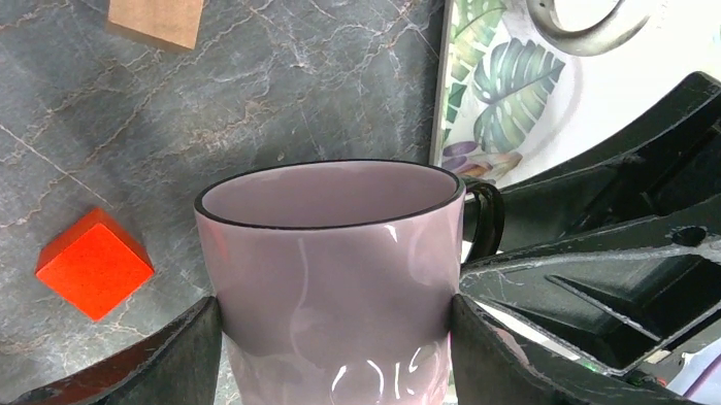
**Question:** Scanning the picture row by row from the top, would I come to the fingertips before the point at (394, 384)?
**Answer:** Yes

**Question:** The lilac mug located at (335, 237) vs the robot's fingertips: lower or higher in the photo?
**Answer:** Higher

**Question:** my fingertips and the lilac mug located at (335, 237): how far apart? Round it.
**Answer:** About 0.04 m

